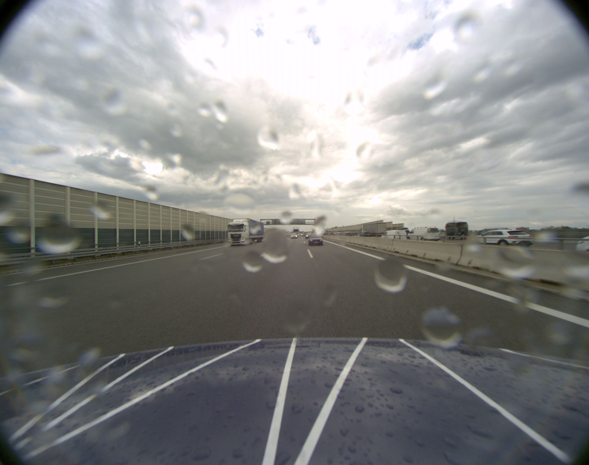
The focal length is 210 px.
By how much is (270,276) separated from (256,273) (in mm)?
1095

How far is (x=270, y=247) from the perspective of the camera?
79.2 feet

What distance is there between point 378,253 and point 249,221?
2236 centimetres

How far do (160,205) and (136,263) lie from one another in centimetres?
1383

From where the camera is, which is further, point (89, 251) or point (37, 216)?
point (89, 251)

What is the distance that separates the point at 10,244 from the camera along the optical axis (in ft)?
39.9

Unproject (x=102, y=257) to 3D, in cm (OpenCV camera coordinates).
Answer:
(-1625, 191, 1742)

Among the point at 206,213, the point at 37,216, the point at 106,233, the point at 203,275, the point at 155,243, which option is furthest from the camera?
the point at 206,213

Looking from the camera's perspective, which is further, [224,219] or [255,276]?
[224,219]

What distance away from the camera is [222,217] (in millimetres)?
44920

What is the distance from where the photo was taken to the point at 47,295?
6403mm

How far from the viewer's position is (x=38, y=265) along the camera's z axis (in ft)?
43.3

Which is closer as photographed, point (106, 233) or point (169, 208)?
point (106, 233)

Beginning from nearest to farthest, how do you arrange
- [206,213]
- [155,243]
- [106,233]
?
[106,233]
[155,243]
[206,213]

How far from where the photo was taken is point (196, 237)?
111ft

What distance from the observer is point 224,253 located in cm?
1843

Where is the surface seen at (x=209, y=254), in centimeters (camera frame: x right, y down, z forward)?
(-756, 174, 1823)

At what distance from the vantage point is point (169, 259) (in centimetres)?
1498

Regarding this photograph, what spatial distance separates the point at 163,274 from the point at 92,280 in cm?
252

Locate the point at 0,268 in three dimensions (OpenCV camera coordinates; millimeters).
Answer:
(-16797, 1904, 11760)

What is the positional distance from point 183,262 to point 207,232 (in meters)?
25.9

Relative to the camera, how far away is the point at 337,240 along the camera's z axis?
32.6 m

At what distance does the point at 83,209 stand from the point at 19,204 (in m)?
3.72
